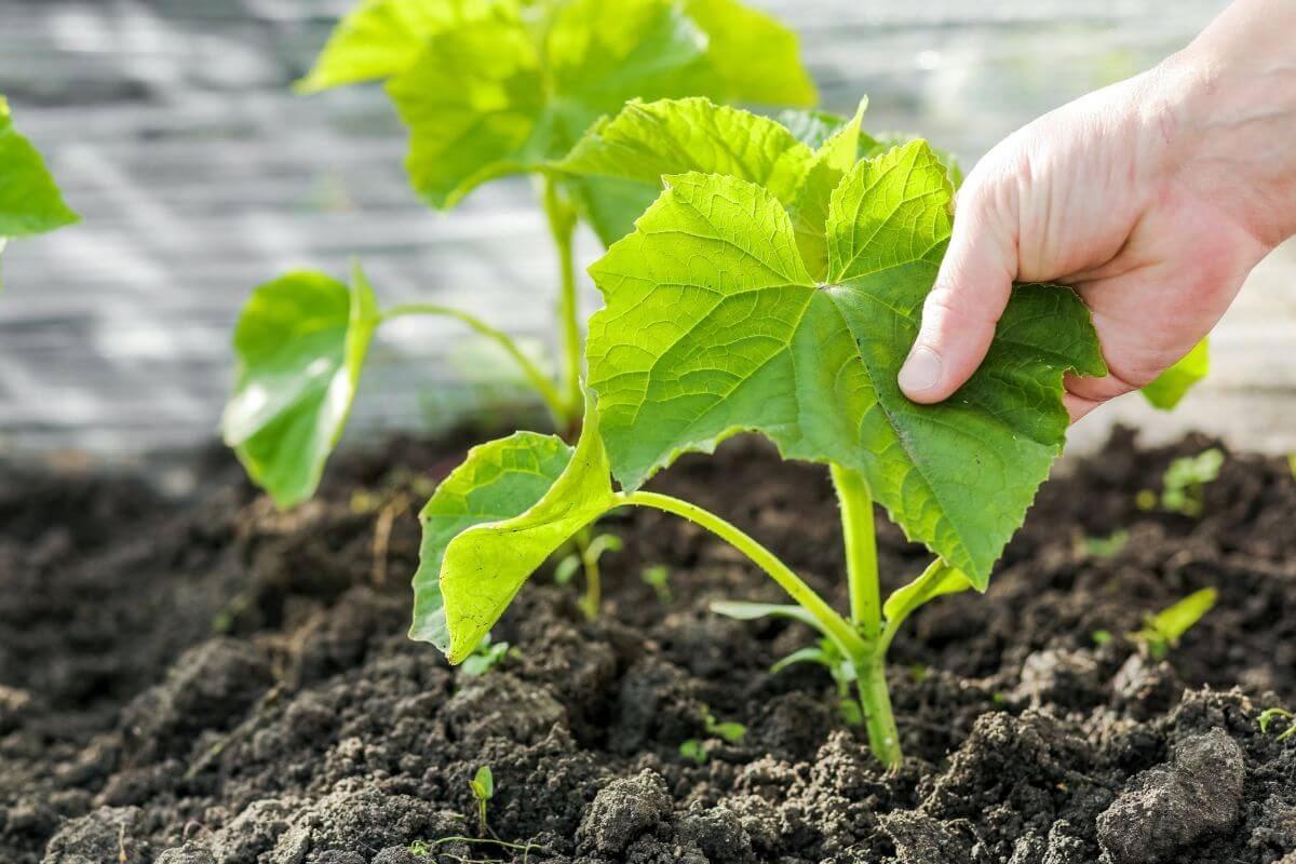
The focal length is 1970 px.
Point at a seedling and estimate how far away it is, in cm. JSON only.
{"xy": [773, 363], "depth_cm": 52.5}
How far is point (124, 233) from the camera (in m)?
0.929
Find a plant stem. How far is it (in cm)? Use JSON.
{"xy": [565, 292], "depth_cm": 78.4}
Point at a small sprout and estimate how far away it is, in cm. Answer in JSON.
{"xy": [1173, 623], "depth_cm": 66.6}
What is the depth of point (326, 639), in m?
0.698
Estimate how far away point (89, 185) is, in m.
0.919
